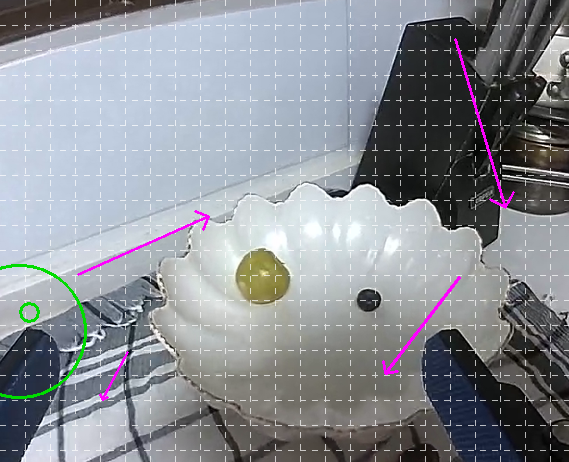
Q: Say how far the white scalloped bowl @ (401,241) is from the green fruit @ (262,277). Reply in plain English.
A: The actual distance between the white scalloped bowl @ (401,241) and the green fruit @ (262,277) is close to 14.4 cm.
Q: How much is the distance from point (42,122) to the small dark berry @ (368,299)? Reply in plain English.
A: Straight-line distance, point (42,122) to the small dark berry @ (368,299): 32.6 cm.
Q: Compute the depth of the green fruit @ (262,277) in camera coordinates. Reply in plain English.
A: In camera coordinates, the green fruit @ (262,277) has a depth of 41.8 cm.
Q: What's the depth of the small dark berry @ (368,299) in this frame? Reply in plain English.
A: From the viewpoint of this photo, the small dark berry @ (368,299) is 42.1 cm away.
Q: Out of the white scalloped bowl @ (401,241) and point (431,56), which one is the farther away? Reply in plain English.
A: Checking the white scalloped bowl @ (401,241) against point (431,56), the farther from the camera turns out to be the white scalloped bowl @ (401,241).
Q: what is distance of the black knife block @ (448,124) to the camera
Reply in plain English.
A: The black knife block @ (448,124) lies at roughly 40.8 cm from the camera.
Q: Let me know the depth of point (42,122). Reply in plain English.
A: Point (42,122) has a depth from the camera of 36.6 cm.
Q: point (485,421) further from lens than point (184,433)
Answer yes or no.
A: no
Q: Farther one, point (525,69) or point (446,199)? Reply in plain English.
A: Seen from the camera, of point (525,69) and point (446,199) the further one is point (446,199).
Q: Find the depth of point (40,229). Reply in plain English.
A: The camera sees point (40,229) at a depth of 41.1 cm.
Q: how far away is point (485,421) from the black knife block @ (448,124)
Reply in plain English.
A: Point (485,421) lies at a distance from the black knife block @ (448,124) of about 36.8 cm.
